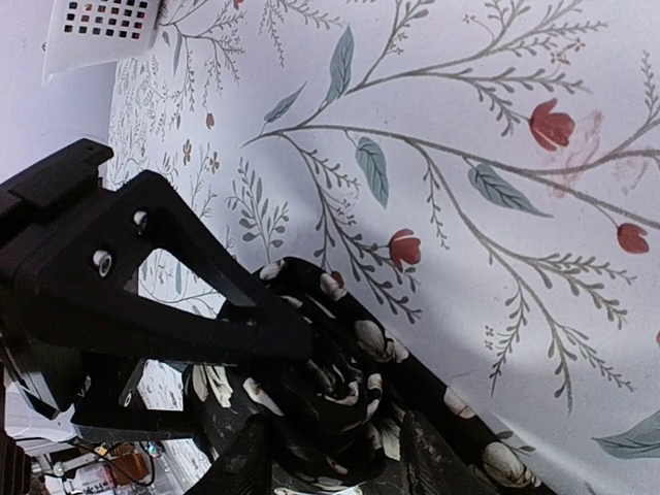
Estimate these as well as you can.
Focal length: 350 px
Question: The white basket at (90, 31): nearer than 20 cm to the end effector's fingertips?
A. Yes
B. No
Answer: B. No

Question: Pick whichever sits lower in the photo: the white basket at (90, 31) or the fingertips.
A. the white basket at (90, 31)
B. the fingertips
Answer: B. the fingertips

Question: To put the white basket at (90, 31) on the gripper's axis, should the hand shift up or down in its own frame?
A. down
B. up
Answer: B. up

